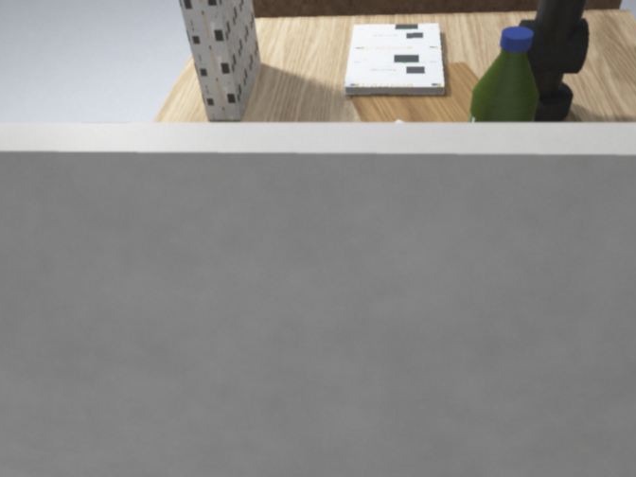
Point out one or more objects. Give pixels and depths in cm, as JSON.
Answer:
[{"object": "book", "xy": [395, 60], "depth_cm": 95.2}]

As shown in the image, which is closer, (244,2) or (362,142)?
(362,142)

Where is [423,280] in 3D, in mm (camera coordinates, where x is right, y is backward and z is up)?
(47, -245, -19)

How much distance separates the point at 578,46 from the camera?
729mm

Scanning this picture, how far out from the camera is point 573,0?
68.2 cm

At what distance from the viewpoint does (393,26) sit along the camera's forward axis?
104.9 centimetres

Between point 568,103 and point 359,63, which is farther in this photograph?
point 359,63

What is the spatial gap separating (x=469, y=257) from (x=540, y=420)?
14.9cm

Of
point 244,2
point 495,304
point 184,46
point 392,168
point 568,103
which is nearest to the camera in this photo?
point 392,168

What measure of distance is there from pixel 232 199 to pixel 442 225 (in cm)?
8.6

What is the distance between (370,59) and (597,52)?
398 mm

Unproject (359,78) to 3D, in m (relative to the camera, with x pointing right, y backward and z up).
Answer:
(0.069, -0.915, 0.269)

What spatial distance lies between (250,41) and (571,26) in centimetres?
49.9

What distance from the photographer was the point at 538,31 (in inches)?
28.90

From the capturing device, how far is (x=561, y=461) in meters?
0.355

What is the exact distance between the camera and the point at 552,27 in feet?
2.351

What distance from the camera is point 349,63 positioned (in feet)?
3.126

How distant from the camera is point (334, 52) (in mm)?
1024
